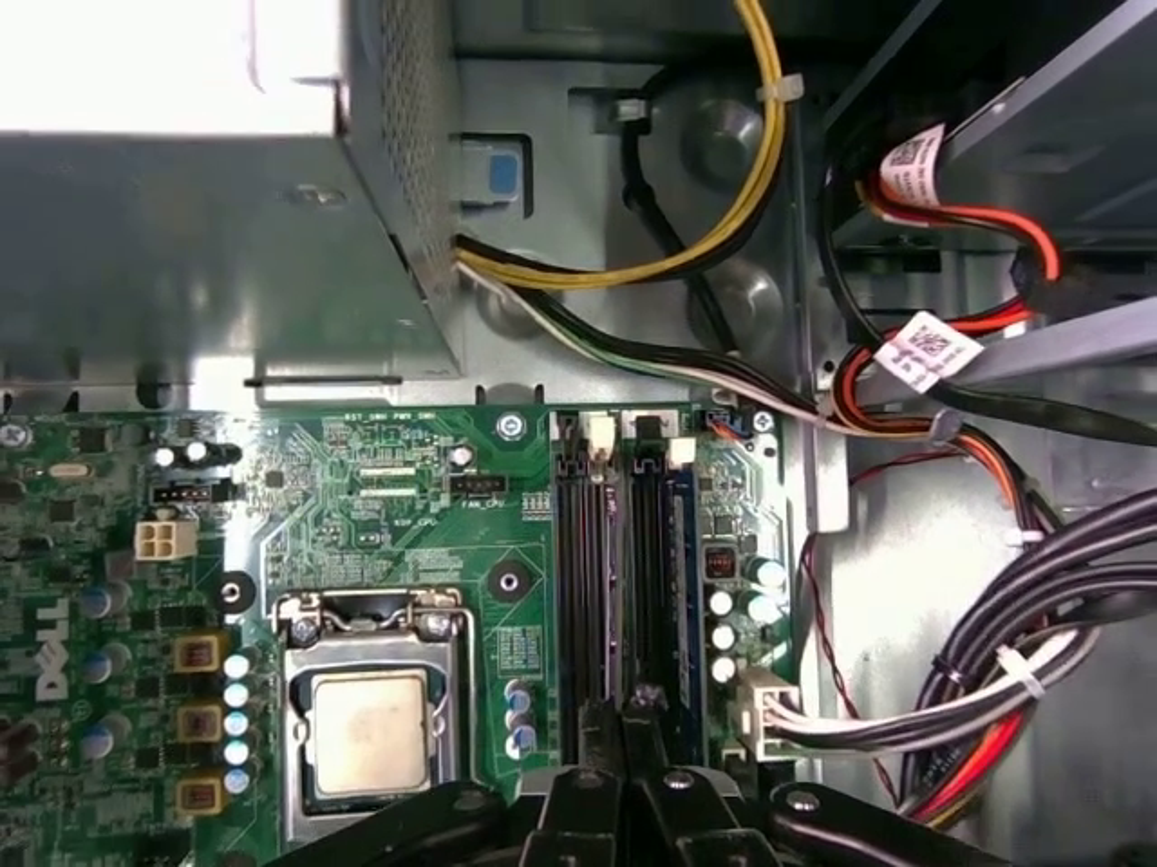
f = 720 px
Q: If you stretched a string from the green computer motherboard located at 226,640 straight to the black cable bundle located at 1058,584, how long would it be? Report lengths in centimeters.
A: 20.2 cm.
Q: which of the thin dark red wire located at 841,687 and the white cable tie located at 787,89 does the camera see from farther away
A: The thin dark red wire.
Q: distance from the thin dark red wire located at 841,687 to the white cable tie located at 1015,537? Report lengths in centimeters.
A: 6.2 cm.
